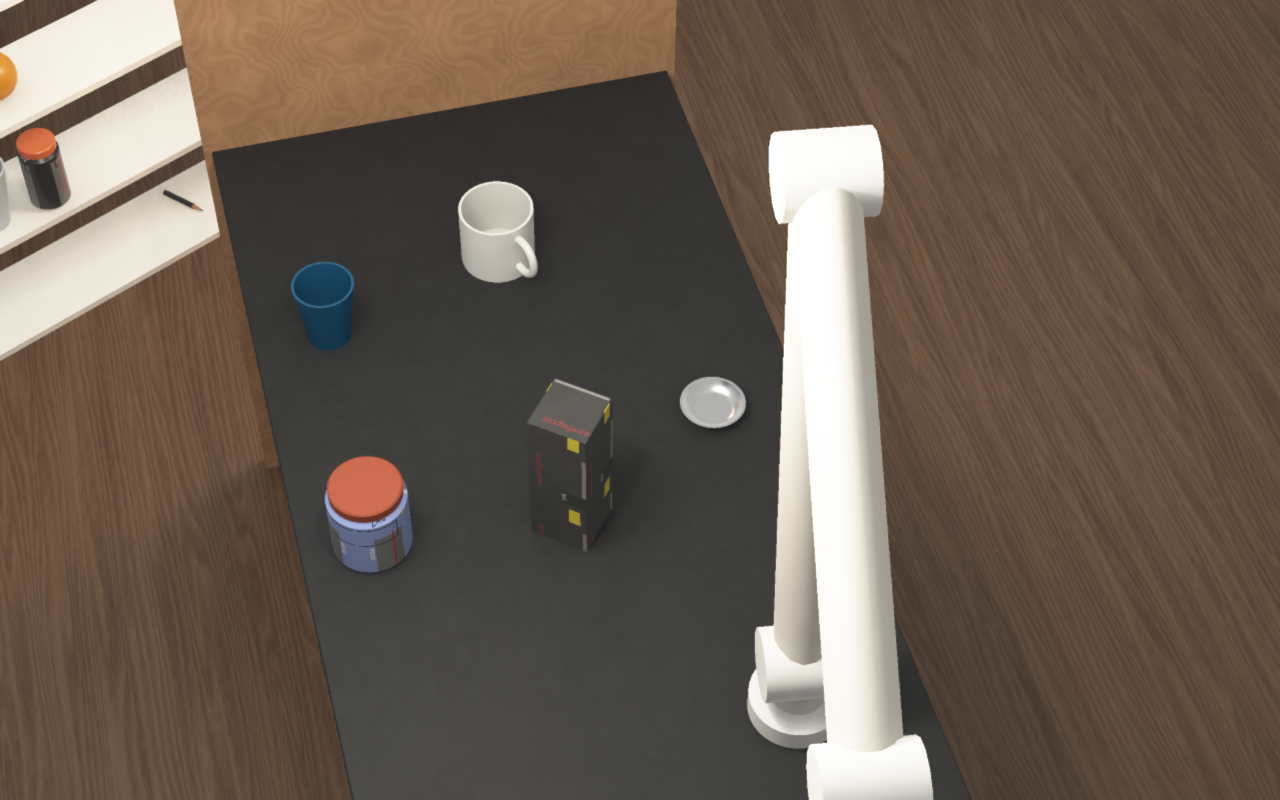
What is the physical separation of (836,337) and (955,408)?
168.7 centimetres

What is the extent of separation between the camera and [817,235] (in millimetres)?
1813

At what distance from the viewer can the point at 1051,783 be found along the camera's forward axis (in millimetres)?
3010

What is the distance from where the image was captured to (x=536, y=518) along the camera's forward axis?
2.422 metres

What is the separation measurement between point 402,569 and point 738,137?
1.606 m

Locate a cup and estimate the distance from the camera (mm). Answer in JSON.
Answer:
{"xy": [325, 303], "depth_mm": 2622}

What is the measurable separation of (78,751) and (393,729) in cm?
91.8

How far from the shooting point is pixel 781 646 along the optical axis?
2192 mm

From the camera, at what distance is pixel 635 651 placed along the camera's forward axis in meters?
2.347

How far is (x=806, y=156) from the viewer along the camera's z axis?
71.69 inches

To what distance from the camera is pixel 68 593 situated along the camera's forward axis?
3.191m

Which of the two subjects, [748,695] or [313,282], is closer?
[748,695]

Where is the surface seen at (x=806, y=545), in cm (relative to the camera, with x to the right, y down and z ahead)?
(16.0, 14.0, 209.1)

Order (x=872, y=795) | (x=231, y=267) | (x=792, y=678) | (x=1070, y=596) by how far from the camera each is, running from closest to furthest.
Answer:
(x=872, y=795) → (x=792, y=678) → (x=231, y=267) → (x=1070, y=596)

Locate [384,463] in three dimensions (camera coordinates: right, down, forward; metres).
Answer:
(-0.278, 0.069, 2.370)

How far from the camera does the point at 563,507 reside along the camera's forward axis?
238.3 cm

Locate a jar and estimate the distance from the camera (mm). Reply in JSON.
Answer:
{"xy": [368, 514], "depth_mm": 2327}

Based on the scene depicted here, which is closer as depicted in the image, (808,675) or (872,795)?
(872,795)

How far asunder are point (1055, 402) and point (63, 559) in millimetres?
1544
